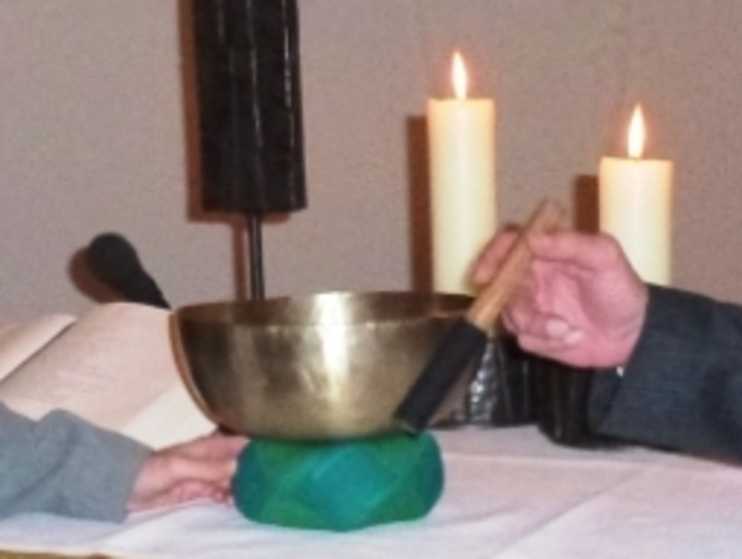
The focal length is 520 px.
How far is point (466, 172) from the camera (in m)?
0.528
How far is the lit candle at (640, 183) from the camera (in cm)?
52.5
